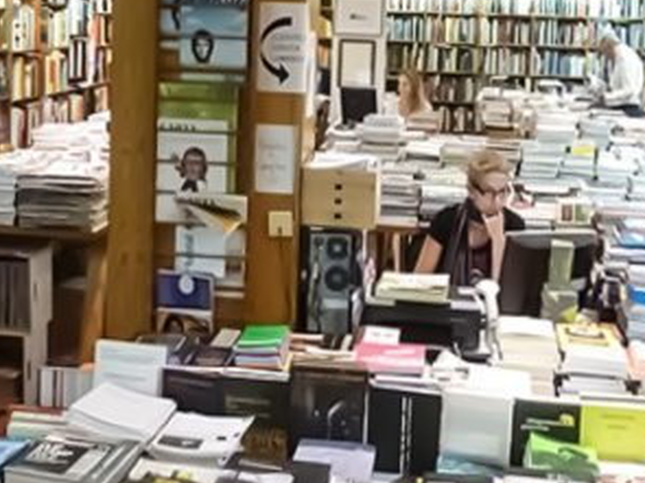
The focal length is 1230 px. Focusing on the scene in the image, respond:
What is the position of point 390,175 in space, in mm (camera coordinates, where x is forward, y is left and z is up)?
(6345, -348, 340)

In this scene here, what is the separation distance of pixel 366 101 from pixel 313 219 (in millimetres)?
5605

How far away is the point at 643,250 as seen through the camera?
4630mm

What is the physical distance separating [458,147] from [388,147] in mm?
662

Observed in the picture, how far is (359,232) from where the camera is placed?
4.44 meters

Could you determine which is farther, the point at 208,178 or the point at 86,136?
the point at 86,136

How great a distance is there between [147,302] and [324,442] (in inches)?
62.7

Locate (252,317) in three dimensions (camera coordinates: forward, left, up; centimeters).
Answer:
(443, 25, -27)

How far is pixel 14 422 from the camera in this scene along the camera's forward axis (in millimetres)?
3008

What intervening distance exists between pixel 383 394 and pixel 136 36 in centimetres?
184

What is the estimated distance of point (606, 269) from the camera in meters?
4.62

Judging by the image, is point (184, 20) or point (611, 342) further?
point (184, 20)

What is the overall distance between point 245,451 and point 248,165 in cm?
150

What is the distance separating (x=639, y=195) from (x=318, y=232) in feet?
8.75

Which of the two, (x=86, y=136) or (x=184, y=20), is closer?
(x=184, y=20)

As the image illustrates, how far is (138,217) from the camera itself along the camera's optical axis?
14.3ft

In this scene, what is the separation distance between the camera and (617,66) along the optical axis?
10400mm

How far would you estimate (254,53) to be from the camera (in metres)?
4.25

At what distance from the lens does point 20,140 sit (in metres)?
9.91

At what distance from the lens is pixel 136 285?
4.41m

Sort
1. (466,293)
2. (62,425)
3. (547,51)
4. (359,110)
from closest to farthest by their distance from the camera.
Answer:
(62,425), (466,293), (359,110), (547,51)

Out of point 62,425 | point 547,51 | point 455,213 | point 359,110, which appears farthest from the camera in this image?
point 547,51

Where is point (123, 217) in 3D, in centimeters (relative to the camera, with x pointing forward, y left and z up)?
(437, 71, 9)
